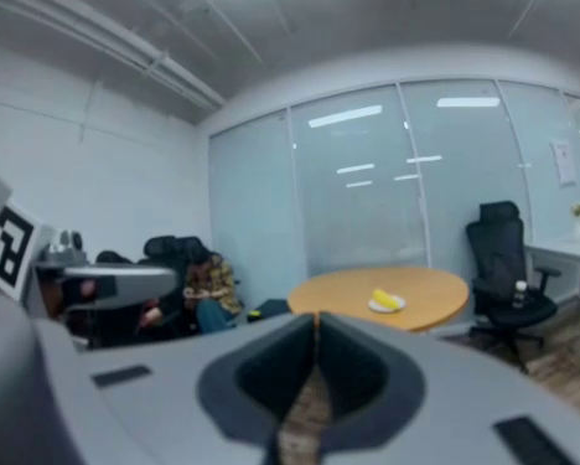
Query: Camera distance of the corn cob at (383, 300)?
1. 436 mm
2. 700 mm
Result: 2. 700 mm
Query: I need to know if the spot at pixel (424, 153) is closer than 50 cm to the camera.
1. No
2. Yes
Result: 1. No
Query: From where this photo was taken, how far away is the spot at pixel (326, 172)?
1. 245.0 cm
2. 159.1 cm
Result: 2. 159.1 cm
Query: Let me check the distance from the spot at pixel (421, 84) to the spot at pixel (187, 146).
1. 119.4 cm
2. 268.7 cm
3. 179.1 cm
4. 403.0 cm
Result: 2. 268.7 cm
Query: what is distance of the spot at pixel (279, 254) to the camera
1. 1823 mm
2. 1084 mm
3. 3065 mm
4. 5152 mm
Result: 1. 1823 mm
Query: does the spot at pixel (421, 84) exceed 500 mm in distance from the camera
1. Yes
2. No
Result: 1. Yes
